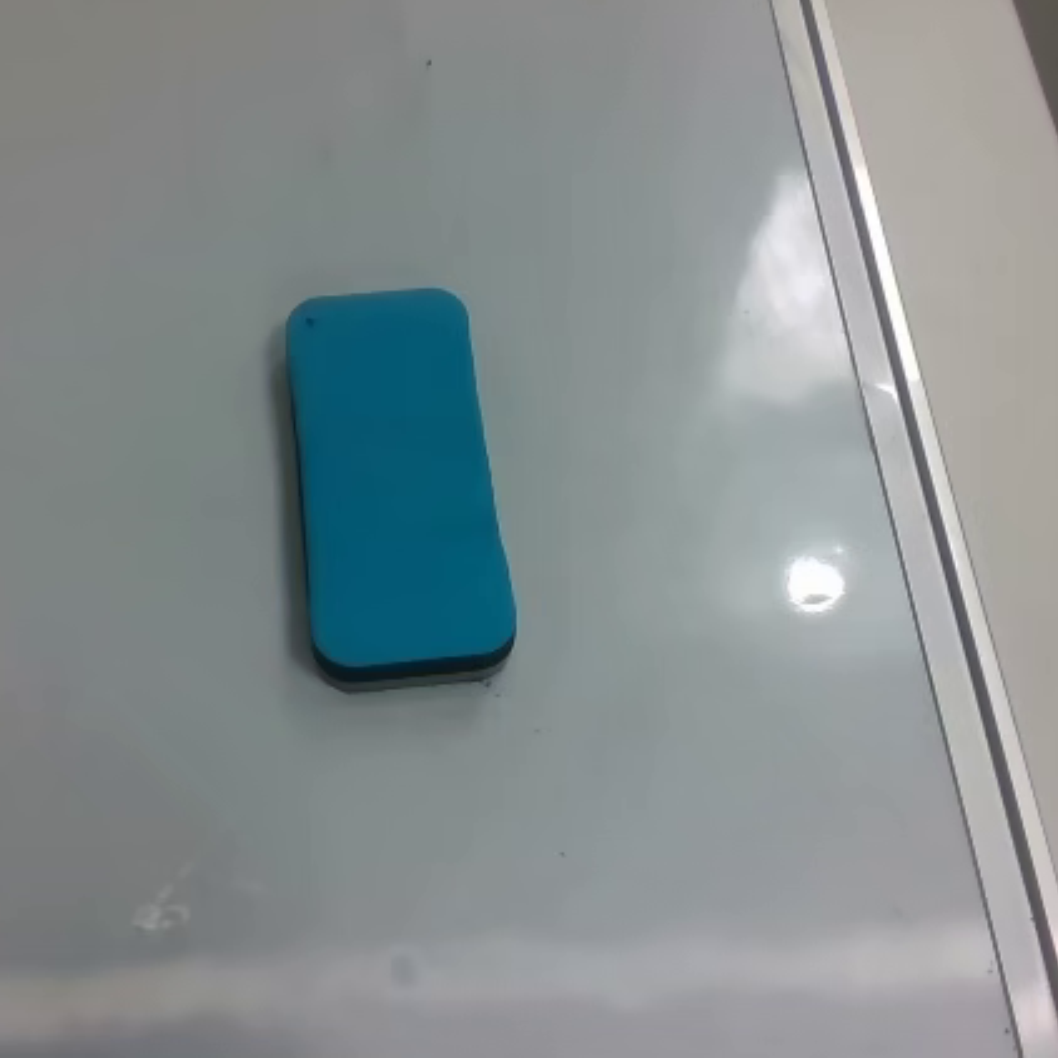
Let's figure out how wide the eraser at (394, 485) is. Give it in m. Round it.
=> ~0.06 meters.
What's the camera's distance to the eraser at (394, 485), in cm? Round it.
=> ~43 centimeters.
